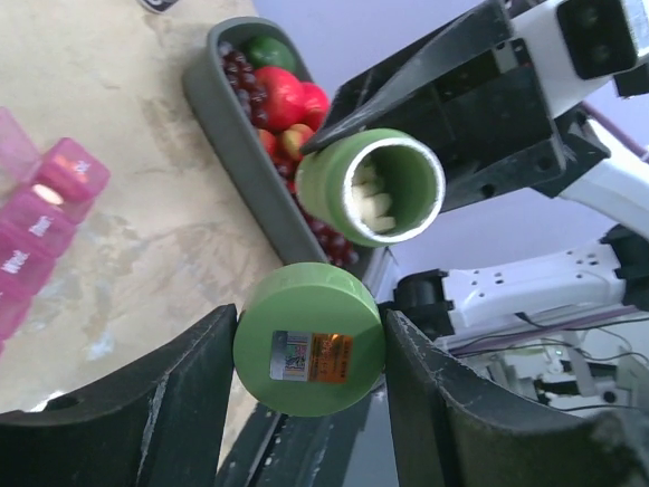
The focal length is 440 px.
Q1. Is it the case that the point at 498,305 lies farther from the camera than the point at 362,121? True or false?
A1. True

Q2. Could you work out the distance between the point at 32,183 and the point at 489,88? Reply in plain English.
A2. Somewhere around 0.288 m.

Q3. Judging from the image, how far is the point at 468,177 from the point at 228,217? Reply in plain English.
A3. 0.296 m

